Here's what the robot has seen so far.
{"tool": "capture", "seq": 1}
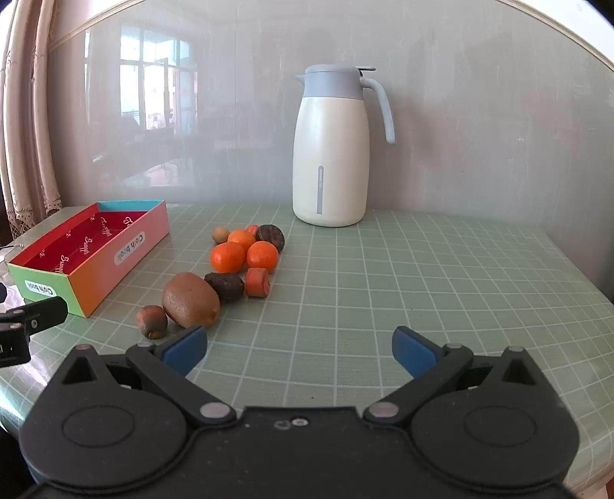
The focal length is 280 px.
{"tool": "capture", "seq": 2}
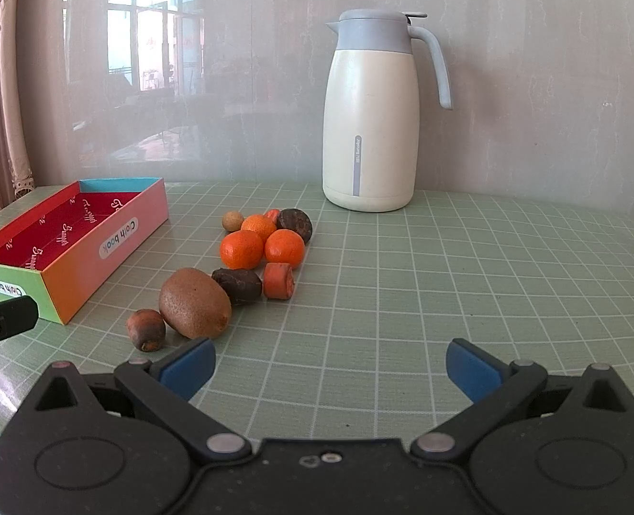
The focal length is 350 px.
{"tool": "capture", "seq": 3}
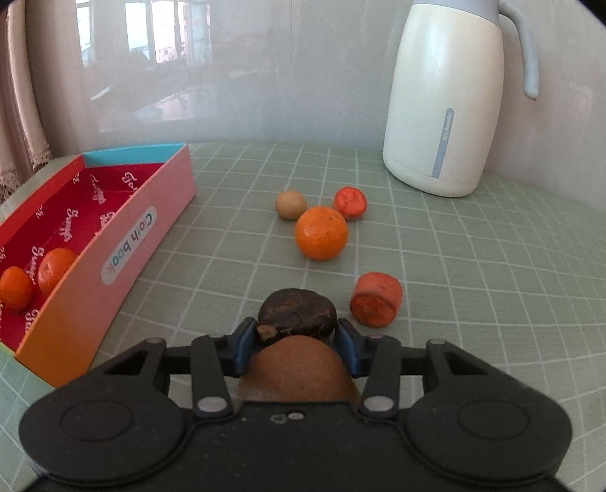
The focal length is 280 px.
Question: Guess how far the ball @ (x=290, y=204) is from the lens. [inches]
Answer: 9.3 inches.

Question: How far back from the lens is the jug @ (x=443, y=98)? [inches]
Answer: 8.4 inches.

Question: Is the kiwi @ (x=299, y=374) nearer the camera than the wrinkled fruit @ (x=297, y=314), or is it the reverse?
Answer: The kiwi.

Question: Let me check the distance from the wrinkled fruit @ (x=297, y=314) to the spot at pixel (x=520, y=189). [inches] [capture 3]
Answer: 16.0 inches.

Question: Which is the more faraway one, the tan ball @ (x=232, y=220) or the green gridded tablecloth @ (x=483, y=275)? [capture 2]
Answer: The tan ball.

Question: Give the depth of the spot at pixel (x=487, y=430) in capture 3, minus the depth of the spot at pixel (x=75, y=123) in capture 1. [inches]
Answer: -19.8 inches.

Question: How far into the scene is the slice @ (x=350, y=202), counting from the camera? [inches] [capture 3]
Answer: 9.4 inches.

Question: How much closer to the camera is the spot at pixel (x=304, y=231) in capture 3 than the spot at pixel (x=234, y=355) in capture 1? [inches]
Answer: 1.5 inches.

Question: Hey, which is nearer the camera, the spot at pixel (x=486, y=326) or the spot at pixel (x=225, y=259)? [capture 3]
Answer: The spot at pixel (x=486, y=326).

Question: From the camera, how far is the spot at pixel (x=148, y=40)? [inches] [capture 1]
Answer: 17.3 inches.

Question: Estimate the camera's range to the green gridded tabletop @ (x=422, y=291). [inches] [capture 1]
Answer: 12.4 inches.

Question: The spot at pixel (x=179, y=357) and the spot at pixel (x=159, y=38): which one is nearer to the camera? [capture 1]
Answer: The spot at pixel (x=179, y=357).

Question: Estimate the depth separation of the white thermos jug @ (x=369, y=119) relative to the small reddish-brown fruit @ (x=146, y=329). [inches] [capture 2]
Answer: 6.5 inches.

